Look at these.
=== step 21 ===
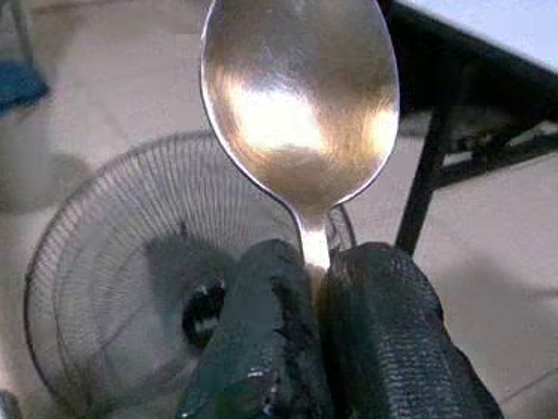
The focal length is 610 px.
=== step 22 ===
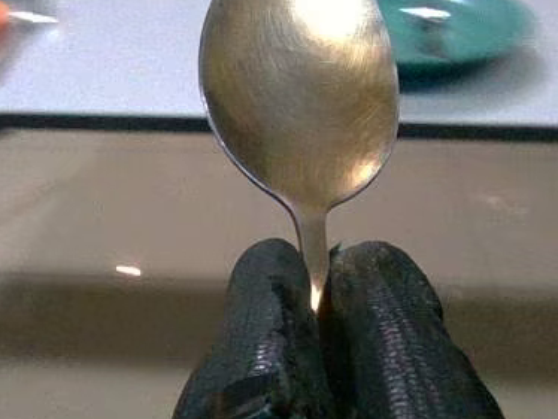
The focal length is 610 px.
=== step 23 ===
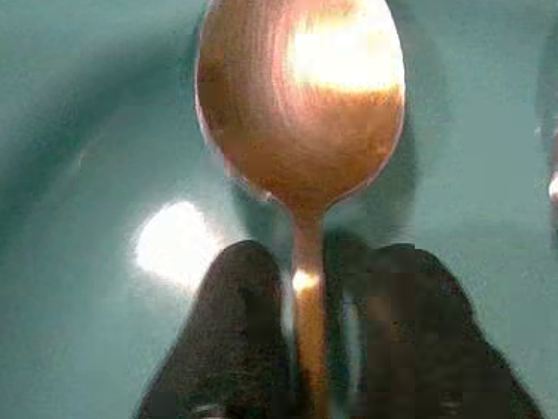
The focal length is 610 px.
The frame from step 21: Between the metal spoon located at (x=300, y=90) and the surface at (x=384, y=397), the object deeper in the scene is the metal spoon located at (x=300, y=90).
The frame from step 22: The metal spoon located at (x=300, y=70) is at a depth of 4 inches.
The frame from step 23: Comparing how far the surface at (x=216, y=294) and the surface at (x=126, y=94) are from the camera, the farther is the surface at (x=126, y=94).
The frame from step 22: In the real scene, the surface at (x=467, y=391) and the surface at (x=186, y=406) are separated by 1 inch, point to point.
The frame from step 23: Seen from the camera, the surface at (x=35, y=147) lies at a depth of 4 inches.
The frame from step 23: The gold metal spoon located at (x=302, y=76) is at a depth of 4 inches.
